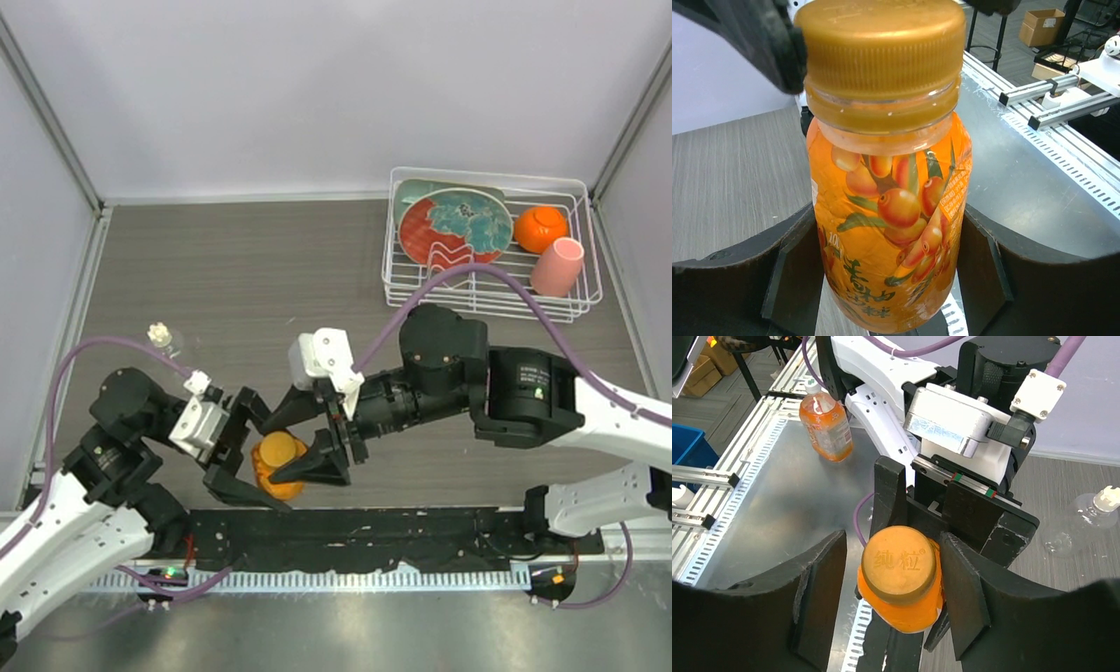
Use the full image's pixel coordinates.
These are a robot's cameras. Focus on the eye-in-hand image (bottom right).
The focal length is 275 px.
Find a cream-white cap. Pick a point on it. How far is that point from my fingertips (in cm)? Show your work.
Where the fingertips would meet: at (891, 537), depth ≈ 14.9 cm
Cream-white cap: at (1106, 497), depth ≈ 40.5 cm
Ahead = object depth - fingertip depth = 40.5 - 14.9 = 25.6 cm
Right of the fingertips ≈ 31.6 cm
Down from the fingertips ≈ -2.7 cm
Straight-line distance = sqrt(ahead^2 + right^2 + down^2) = sqrt(25.6^2 + 31.6^2 + (-2.7)^2) = 40.8 cm
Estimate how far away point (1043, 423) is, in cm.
68.4
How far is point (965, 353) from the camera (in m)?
0.202
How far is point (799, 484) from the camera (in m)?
0.663
